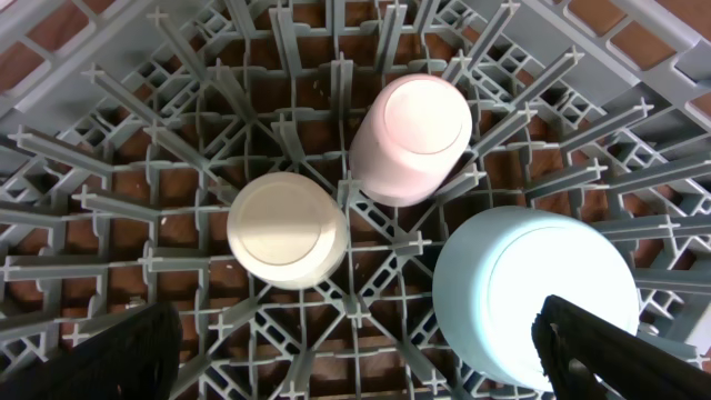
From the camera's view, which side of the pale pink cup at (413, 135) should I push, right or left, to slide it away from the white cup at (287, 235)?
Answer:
left
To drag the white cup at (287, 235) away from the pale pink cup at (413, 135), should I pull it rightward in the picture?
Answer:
no
